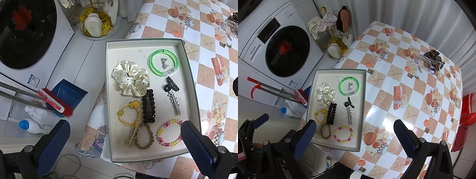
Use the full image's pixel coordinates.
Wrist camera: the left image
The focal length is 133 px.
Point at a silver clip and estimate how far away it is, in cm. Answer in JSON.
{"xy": [174, 101], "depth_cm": 30.7}
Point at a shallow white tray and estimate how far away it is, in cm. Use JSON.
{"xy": [190, 73], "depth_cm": 30.7}
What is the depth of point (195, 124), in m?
0.279
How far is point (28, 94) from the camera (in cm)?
52.5
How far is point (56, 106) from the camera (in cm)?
69.6
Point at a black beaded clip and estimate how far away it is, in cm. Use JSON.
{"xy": [148, 106], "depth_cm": 29.9}
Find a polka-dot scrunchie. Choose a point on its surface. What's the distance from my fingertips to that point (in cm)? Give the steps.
Where the fingertips would meet: at (124, 117), depth ≈ 13.1 cm
Polka-dot scrunchie: at (131, 78), depth ≈ 29.2 cm
Ahead = object depth − fingertip depth = 29.2 − 13.1 = 16.1 cm
Right of the fingertips ≈ 1.4 cm
Down from the fingertips ≈ -4.3 cm
Total distance = √(ahead² + right² + down²) = √(16.1² + 1.4² + (-4.3)²) = 16.7 cm
